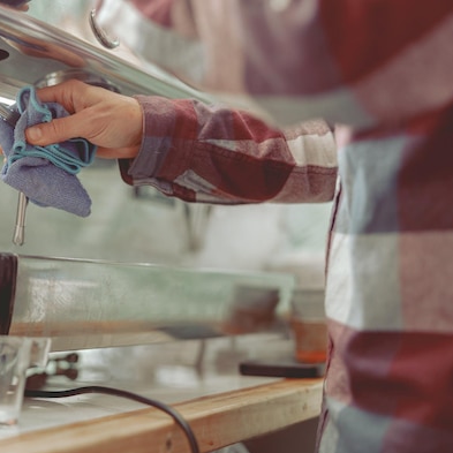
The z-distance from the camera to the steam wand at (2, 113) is one hundred twelve centimetres.
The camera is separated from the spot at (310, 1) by eighty-one centimetres.
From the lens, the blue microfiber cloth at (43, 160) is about one hundred eleven centimetres away.
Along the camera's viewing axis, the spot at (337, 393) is ninety-one centimetres out.
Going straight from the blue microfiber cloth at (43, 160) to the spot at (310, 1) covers thirty-nine centimetres.
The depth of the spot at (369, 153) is eighty-nine centimetres.
